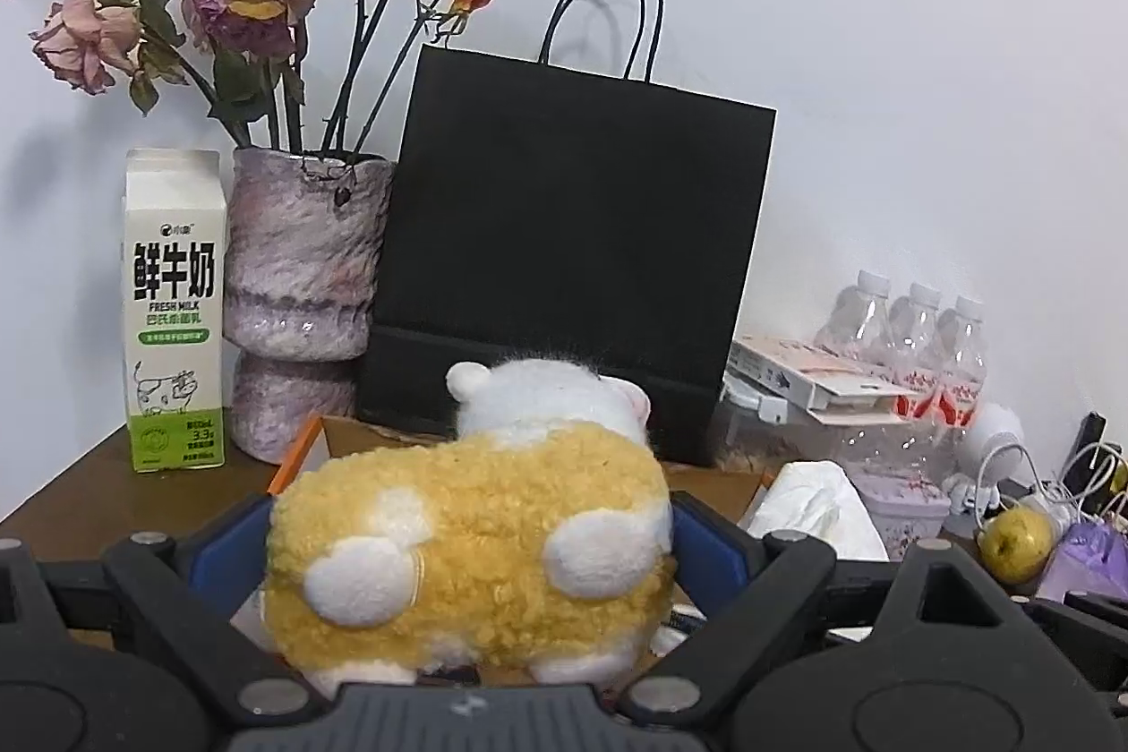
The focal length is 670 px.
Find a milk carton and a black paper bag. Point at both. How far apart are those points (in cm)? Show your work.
Milk carton: pixel (175, 314), depth: about 43.5 cm
Black paper bag: pixel (565, 243), depth: about 45.1 cm
Gap in the image plane: about 27.4 cm
Depth gap = 45.1 - 43.5 = 1.6 cm
Total distance = sqrt(gap in the image plane^2 + depth gap^2) = sqrt(27.4^2 + 1.6^2) = 27.4 cm
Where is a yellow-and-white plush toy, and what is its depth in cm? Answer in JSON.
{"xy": [475, 547], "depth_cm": 12.2}
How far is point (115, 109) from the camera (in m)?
0.56
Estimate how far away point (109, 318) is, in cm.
61.4
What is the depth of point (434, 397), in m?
0.48
